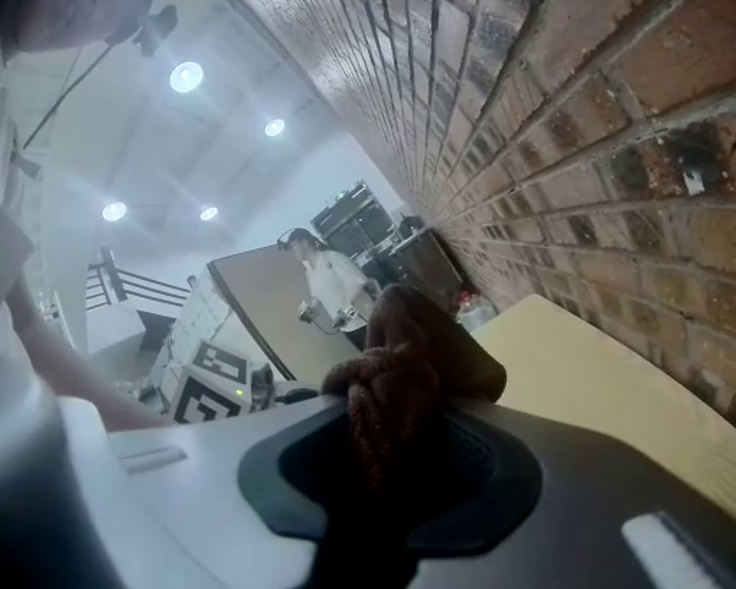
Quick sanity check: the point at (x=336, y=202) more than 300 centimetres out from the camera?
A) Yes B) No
A) Yes
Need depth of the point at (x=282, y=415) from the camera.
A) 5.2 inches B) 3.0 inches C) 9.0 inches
B) 3.0 inches
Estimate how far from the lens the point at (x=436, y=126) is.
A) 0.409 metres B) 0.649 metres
A) 0.409 metres
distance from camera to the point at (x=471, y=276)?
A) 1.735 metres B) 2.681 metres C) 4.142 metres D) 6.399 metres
A) 1.735 metres
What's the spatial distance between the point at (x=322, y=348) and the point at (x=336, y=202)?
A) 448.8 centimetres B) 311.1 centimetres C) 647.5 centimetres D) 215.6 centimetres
A) 448.8 centimetres
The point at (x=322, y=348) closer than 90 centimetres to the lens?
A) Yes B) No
B) No
